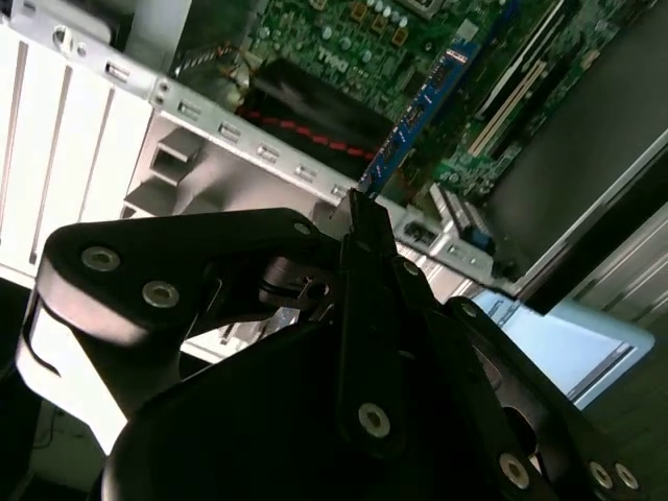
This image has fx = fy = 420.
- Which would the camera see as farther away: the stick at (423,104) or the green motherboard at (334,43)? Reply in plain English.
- When the stick at (423,104) and the green motherboard at (334,43) are compared by camera distance, the farther is the green motherboard.
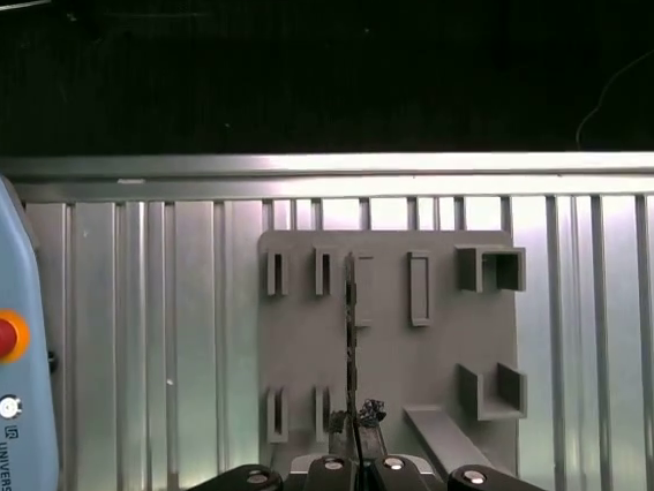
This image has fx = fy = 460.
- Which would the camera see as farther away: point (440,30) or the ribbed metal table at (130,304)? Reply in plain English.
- When point (440,30) and the ribbed metal table at (130,304) are compared by camera distance, the farther is point (440,30).
